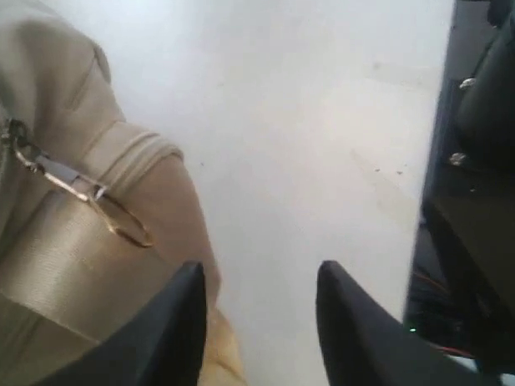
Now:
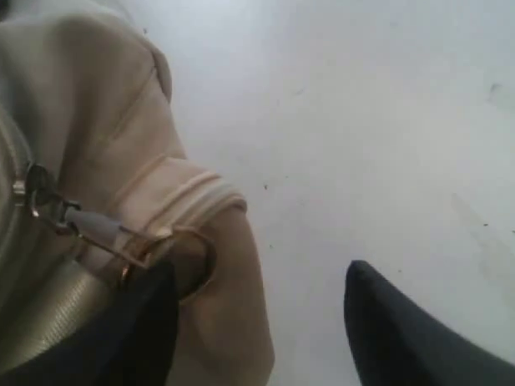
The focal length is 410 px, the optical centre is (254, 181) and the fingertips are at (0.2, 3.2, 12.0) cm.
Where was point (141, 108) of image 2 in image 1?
[90, 87]
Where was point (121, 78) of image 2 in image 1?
[71, 65]
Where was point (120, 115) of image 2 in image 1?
[75, 92]
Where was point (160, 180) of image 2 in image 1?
[114, 136]
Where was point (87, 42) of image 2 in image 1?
[41, 39]
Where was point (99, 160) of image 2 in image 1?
[65, 125]
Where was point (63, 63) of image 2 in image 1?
[26, 55]
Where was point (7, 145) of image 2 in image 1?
out of view
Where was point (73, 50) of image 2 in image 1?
[32, 45]
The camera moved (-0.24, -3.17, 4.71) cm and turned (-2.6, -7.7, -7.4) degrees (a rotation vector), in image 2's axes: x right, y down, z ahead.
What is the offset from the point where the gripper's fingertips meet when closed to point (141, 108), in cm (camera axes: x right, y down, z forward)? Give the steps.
In image 1: (90, 87)
Lens distortion: small
Corrected for the turn = (90, 87) rotated by (2.6, 7.7, 7.4) degrees = (163, 55)
Shift in y = 55 - 108 = -53 px
Pixels from centre = 55 - 181 = -126 px
Depth = (focal length · move down - pixels from centre · move ahead) / shift = (410 · (-3.17) - (-126) · 4.71) / (-53) = (-1299.7 - (-593.46)) / (-53) = -706.24 / (-53) = 13.3 cm
Right of the camera = (x - centre x) · depth / focal length = (141 - 254) · 13.3 / 410 = -3.7 cm
Down from the camera = (y - centre y) · depth / focal length = (108 - 181) · 13.3 / 410 = -2.4 cm
Offset = (right, down, depth) - fingertips = (-3.7, -2.4, 13.3) - (0.2, 3.2, 12.0) = (-3.9, -5.6, 1.3) cm
Between the fingers? no
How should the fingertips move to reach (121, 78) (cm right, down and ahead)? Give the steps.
In image 1: (71, 65)
Lens distortion: small
Corrected for the turn = (71, 65) rotated by (2.6, 7.7, 7.4) degrees = (148, 32)
Shift in y = 32 - 78 = -46 px
Pixels from centre = 32 - 181 = -149 px
Depth = (focal length · move down - pixels from centre · move ahead) / shift = (410 · (-3.17) - (-149) · 4.71) / (-46) = (-1299.7 - (-701.79)) / (-46) = -597.91 / (-46) = 13.0 cm
Right of the camera = (x - centre x) · depth / focal length = (121 - 254) · 13.0 / 410 = -4.2 cm
Down from the camera = (y - centre y) · depth / focal length = (78 - 181) · 13.0 / 410 = -3.3 cm
Offset = (right, down, depth) - fingertips = (-4.2, -3.3, 13.0) - (0.2, 3.2, 12.0) = (-4.4, -6.5, 1.0) cm
Between the fingers? no
